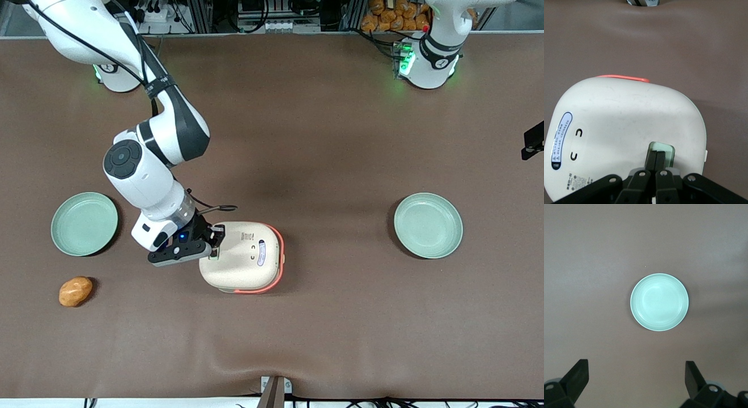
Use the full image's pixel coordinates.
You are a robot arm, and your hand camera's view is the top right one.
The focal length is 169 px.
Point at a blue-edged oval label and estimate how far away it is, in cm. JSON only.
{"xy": [561, 141], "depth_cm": 17.9}
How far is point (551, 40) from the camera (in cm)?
44.6
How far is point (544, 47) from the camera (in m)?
0.448
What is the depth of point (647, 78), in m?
0.367
